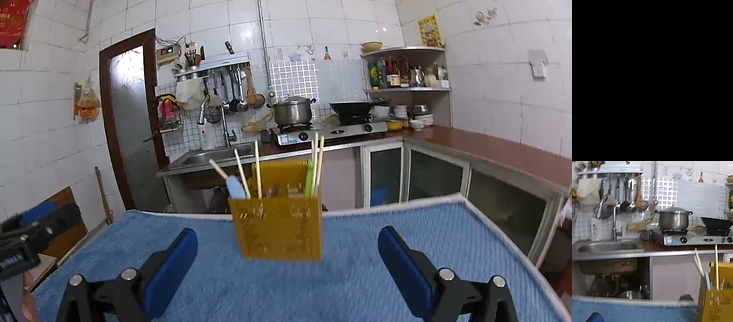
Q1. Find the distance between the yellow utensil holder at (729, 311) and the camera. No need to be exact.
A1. Its depth is about 0.3 metres.

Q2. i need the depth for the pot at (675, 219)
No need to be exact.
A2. It's roughly 1.4 metres from the lens.

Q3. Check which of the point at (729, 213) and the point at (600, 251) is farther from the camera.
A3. The point at (729, 213) is further away.

